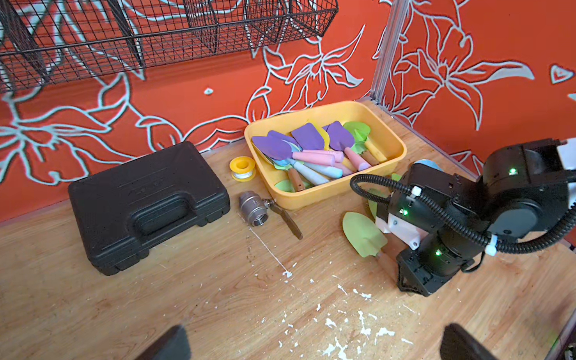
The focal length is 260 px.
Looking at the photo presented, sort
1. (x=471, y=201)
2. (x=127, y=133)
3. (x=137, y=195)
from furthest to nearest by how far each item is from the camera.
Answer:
(x=127, y=133)
(x=137, y=195)
(x=471, y=201)

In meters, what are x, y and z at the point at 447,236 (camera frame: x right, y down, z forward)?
(0.197, 0.066, 0.304)

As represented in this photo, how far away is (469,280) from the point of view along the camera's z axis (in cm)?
46.5

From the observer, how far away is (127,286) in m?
0.46

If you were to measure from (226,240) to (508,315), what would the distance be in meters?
0.53

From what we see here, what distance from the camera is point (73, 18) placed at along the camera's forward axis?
44.4 centimetres

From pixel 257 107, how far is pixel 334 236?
396 mm

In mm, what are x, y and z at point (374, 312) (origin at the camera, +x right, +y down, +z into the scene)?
(149, 212, 430)

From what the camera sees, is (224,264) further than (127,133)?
No

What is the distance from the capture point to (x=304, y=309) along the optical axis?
435 mm

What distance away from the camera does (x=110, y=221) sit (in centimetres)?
47.2

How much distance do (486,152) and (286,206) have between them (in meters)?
0.58

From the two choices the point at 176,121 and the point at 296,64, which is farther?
the point at 296,64

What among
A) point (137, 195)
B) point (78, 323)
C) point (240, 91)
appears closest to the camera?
point (78, 323)

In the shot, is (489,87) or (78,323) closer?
(78,323)

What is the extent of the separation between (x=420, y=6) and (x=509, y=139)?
42.0 cm

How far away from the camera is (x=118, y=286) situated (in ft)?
1.52

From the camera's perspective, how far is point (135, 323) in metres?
0.42

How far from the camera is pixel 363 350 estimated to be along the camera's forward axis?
1.290ft

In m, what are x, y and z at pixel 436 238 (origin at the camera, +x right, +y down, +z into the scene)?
(0.199, 0.074, 0.330)

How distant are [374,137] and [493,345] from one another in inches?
19.08

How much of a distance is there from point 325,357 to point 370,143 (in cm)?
48.8

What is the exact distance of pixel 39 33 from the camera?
0.43 metres
